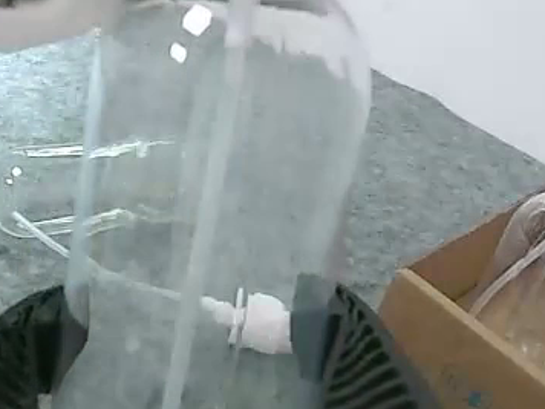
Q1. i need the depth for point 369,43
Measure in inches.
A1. About 23.5 inches.

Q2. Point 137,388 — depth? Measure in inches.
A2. About 4.4 inches.

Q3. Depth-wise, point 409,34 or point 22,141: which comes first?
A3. Point 22,141.

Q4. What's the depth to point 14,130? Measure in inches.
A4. About 15.6 inches.

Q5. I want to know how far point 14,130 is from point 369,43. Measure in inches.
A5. About 12.8 inches.

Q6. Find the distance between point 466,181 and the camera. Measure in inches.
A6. About 18.5 inches.

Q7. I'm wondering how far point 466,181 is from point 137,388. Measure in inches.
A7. About 15.4 inches.

